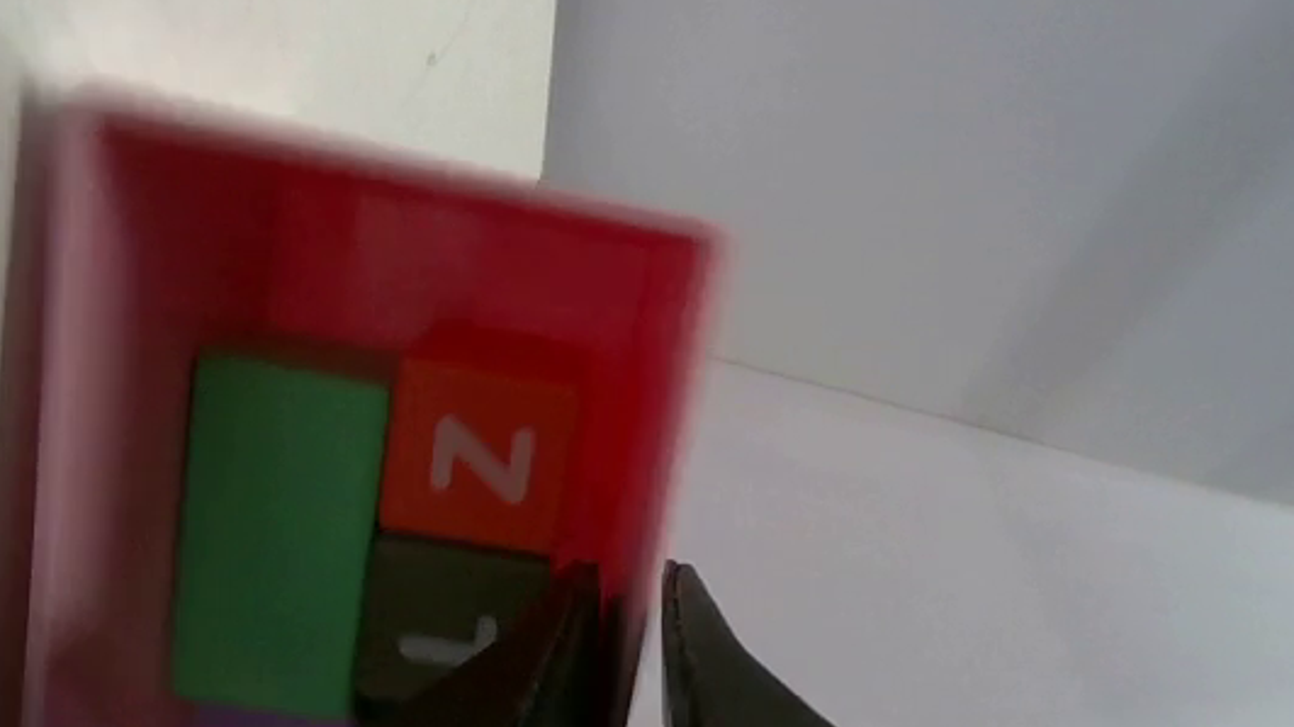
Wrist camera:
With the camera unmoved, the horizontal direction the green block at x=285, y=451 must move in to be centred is right.
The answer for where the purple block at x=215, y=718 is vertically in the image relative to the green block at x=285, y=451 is down.
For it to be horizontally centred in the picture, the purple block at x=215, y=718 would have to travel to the right.
